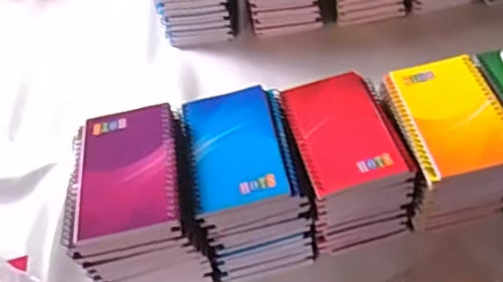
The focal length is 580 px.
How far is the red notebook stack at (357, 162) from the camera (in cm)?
57.7
